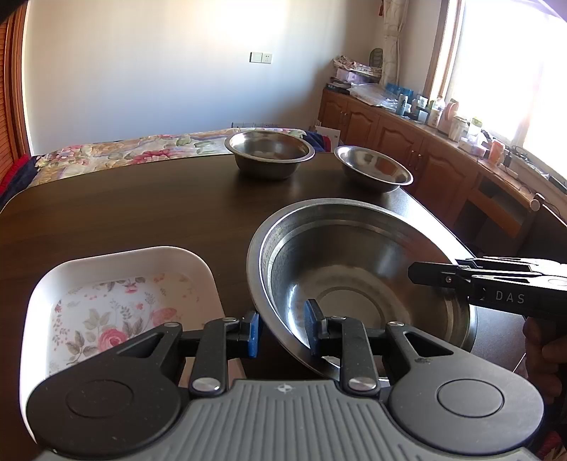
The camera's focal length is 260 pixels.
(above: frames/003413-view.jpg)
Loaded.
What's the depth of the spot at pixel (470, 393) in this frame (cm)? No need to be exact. 5 centimeters
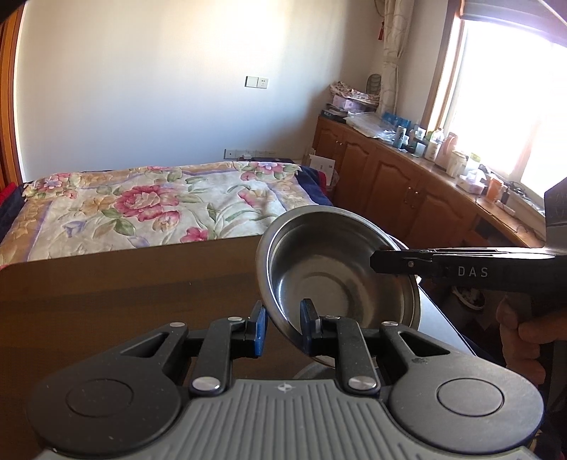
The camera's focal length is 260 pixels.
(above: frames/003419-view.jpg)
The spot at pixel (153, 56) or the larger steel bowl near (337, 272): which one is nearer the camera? the larger steel bowl near (337, 272)
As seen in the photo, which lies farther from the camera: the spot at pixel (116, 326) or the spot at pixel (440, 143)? the spot at pixel (440, 143)
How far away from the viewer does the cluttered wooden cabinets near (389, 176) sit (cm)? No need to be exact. 149 centimeters
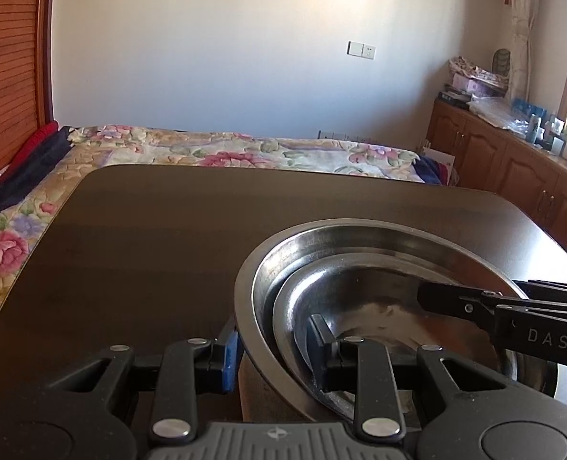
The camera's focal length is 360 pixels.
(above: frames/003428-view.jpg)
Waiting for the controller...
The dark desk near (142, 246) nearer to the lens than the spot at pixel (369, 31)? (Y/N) Y
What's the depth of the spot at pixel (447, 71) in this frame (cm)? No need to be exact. 207 centimeters
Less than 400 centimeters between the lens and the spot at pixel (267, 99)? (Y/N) Y
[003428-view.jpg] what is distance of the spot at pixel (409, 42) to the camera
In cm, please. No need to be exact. 195 centimeters
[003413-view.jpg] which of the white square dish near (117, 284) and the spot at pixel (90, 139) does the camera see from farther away the spot at pixel (90, 139)
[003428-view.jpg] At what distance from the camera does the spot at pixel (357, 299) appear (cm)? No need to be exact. 21 centimeters
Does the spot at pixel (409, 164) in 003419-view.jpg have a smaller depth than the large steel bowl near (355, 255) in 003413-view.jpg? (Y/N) N
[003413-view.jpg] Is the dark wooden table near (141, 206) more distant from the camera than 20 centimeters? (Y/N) Y
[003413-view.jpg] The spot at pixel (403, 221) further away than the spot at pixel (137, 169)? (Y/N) N
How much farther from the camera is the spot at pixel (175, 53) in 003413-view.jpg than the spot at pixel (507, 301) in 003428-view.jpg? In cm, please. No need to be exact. 126 centimeters
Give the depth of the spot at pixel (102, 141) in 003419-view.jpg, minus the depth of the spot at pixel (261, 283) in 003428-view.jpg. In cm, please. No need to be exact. 132 centimeters
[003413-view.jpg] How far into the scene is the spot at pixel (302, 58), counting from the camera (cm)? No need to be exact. 177 centimeters
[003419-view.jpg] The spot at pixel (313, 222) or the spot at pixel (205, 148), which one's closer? the spot at pixel (313, 222)
